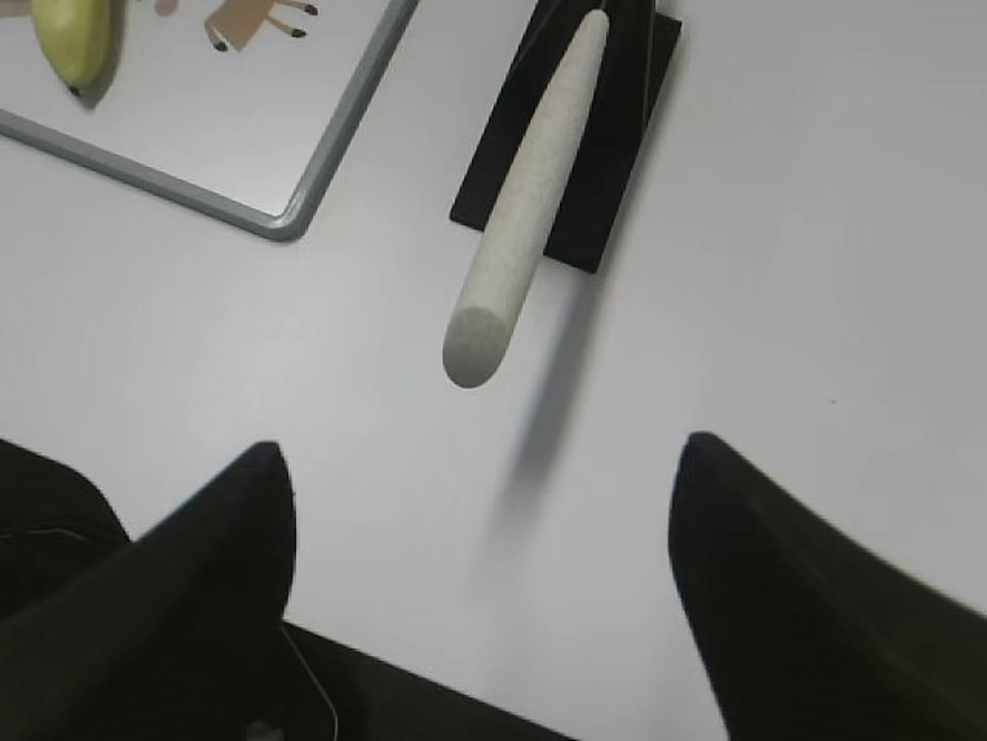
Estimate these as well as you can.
Question: right of the claw: the black holder near 642,39? Return JSON.
Answer: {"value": true}

Question: How far up or down in the gripper frame must the TCP shift to be aligned with the black holder near 642,39, in millimetres? Return JSON. Count down as positive.
Answer: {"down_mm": -57}

Question: Tell me whether the jaws would still fall short of the black holder near 642,39 once pushed 110 millimetres along their axis. Return JSON.
Answer: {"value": true}

